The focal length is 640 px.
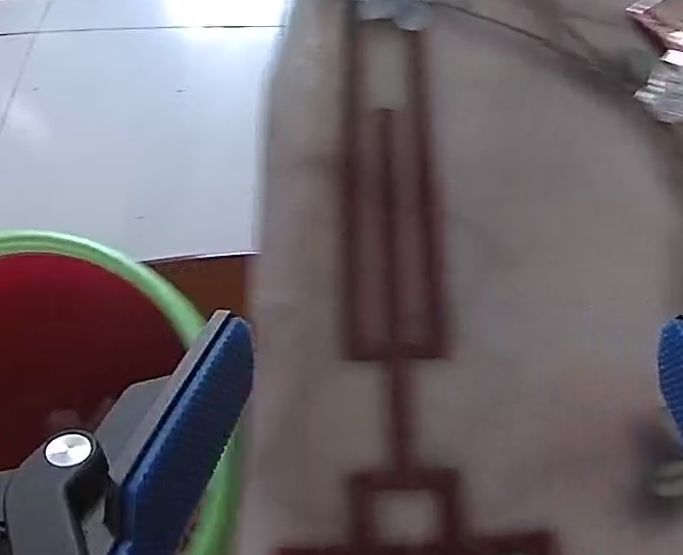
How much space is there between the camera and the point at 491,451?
0.766 feet

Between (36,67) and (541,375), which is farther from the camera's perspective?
(36,67)

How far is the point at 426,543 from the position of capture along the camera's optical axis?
0.219 m

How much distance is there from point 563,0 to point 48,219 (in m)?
1.026

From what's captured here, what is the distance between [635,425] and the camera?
0.774ft

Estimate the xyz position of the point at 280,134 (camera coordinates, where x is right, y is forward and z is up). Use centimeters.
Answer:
(-3.1, 31.1, 7.0)

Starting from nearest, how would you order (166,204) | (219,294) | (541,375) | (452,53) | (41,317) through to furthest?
(541,375) < (452,53) < (41,317) < (219,294) < (166,204)

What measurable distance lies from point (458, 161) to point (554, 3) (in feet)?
0.447

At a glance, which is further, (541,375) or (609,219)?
(609,219)

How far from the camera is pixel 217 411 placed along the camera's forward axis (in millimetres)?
106

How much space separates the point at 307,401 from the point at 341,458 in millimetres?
26

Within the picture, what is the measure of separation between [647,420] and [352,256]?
14.0cm

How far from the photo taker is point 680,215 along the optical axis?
277 millimetres

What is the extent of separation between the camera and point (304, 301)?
260mm

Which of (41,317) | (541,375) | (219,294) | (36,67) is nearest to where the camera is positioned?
(541,375)

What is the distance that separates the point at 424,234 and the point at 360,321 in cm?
4.9

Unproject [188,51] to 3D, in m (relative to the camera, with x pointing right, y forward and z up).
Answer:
(-0.337, 1.272, 0.462)

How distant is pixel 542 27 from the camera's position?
1.072 feet

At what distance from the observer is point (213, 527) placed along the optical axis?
0.279 meters

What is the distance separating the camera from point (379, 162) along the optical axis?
28.5 centimetres

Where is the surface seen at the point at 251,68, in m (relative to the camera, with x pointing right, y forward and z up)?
(-0.194, 1.254, 0.419)

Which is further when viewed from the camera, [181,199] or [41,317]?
[181,199]

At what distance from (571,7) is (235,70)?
1.020m
